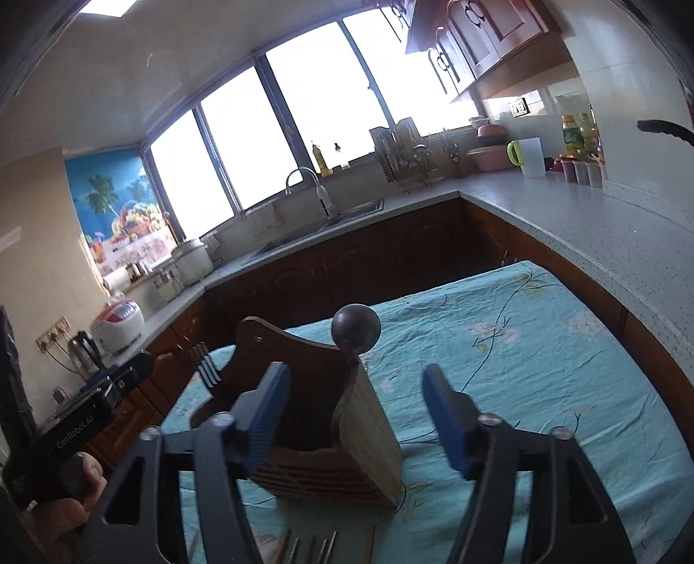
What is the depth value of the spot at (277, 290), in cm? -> About 132.3 cm
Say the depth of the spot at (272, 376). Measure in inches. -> About 4.0 in
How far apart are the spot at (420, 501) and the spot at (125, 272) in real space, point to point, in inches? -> About 77.9 in
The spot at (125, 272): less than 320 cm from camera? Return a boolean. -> True
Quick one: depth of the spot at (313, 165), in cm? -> About 165.3 cm
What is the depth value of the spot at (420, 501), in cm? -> About 17.8 cm
